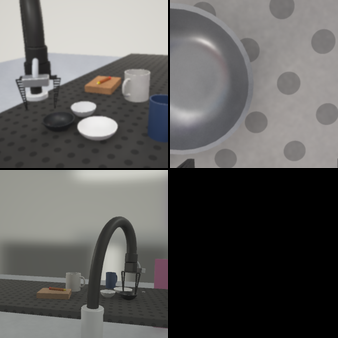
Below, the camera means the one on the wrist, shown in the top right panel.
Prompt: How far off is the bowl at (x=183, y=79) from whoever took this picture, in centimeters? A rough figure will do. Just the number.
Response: 14

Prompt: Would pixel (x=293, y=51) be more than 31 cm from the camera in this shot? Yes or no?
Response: No.

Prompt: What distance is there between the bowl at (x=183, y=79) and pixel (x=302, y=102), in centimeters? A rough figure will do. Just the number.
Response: 9

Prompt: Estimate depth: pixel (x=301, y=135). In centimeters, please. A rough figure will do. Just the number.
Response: 15

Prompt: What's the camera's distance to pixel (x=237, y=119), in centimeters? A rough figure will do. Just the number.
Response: 12

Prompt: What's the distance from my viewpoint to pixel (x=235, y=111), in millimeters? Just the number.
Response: 123

